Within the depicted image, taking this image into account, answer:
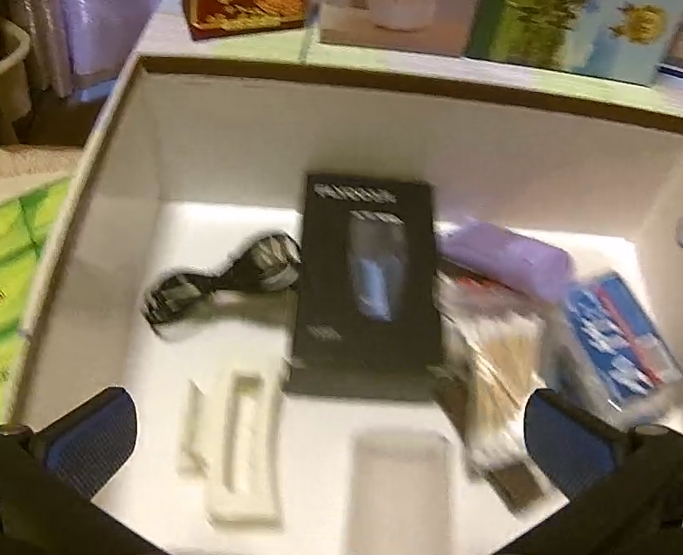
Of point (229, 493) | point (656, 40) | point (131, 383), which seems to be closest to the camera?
point (229, 493)

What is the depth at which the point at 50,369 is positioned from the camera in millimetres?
210

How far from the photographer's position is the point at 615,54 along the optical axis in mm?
517

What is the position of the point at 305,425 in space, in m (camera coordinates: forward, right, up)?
(0.315, -0.019, -0.077)

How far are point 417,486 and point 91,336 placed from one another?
6.90 inches

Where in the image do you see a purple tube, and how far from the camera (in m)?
(504, 254), 0.316 m

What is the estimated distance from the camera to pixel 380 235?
335 millimetres

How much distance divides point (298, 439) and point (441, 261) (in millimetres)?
124

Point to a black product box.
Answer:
(368,283)

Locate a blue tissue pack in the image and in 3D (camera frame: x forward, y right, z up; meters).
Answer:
[620, 341], at (0.305, 0.149, -0.035)

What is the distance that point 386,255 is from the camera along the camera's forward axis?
1.077 feet

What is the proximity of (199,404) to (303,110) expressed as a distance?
0.165 m

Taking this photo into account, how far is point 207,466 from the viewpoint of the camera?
26.9cm

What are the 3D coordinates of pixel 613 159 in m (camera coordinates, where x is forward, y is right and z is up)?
(0.351, 0.169, 0.072)

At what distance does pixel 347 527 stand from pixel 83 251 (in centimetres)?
17.9

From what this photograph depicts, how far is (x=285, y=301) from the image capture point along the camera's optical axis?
0.356 meters

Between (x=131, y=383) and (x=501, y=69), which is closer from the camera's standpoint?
(x=131, y=383)

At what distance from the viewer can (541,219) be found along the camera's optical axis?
398mm

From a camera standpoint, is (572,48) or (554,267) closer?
(554,267)

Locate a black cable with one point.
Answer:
(223, 283)

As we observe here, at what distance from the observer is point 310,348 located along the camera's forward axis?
0.960 ft
